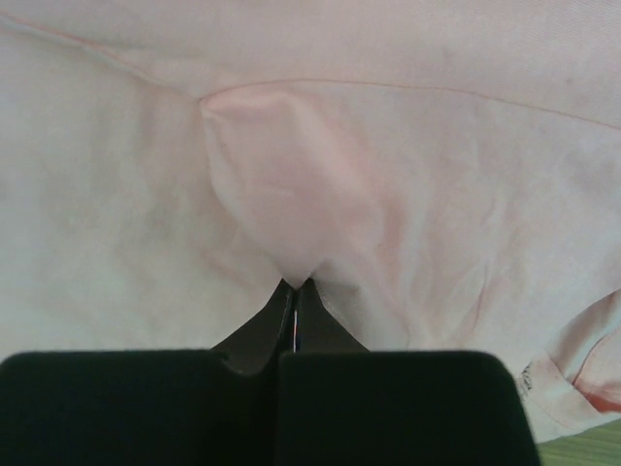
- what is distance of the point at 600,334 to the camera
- Depth: 7.8 in.
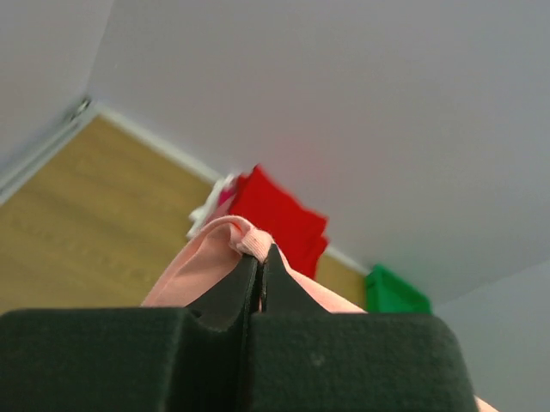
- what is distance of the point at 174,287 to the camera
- Depth: 6.3 in.
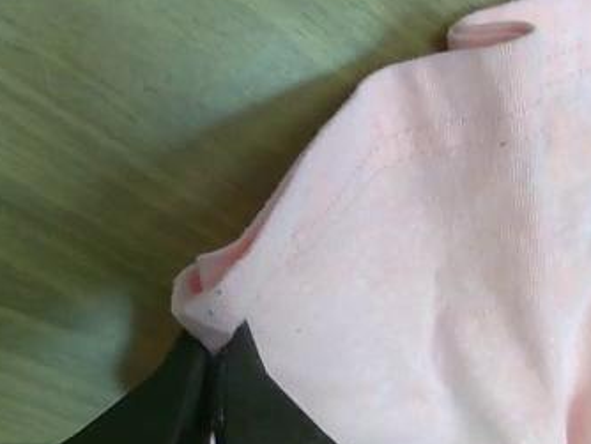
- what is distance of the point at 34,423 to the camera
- Depth: 6.4 in.
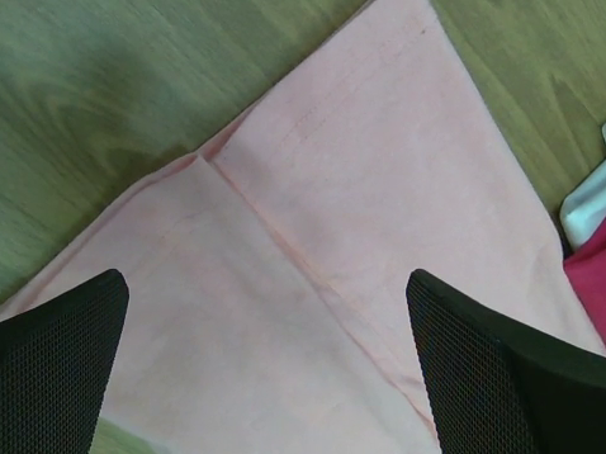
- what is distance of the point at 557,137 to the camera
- Depth: 10.3 in.
